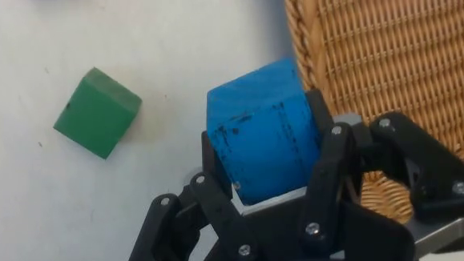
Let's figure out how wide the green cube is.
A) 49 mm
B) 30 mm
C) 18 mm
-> A
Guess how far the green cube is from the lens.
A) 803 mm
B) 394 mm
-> B
